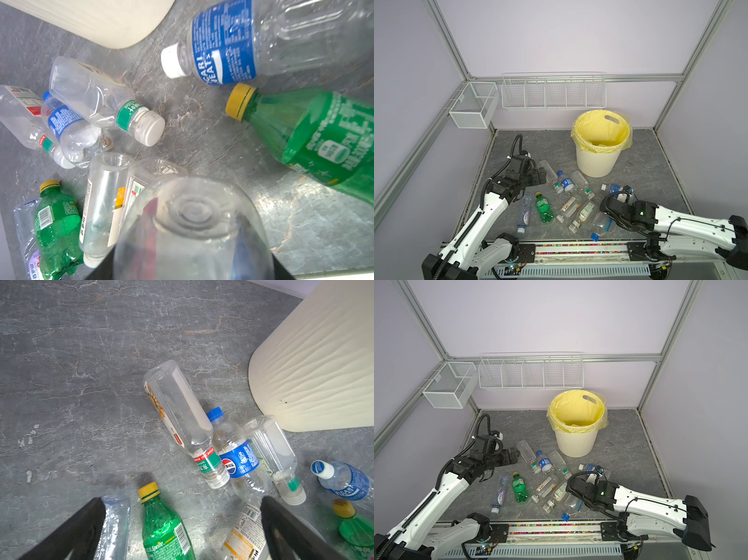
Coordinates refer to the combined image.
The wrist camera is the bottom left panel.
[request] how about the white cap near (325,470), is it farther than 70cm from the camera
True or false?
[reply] false
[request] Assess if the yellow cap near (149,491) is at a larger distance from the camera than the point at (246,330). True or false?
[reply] false
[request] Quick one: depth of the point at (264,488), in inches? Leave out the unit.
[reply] 10.2
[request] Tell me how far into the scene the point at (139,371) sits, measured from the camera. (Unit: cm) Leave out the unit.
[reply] 29.8
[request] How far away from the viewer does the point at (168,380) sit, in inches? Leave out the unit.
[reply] 9.3
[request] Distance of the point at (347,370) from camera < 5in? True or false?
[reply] false
